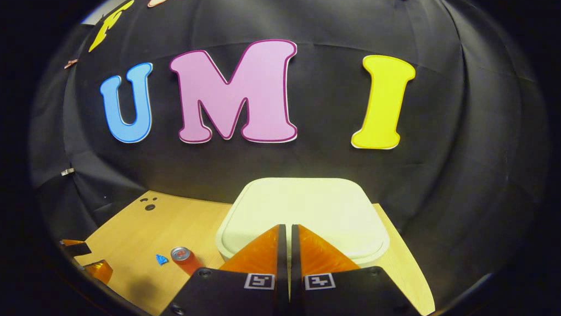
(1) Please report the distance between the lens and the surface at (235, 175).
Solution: 36.5 cm
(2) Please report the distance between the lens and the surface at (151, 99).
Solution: 28.3 cm
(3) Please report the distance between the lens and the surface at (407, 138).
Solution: 29.1 cm
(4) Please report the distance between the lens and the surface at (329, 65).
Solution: 24.1 cm
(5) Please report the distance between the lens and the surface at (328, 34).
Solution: 21.1 cm
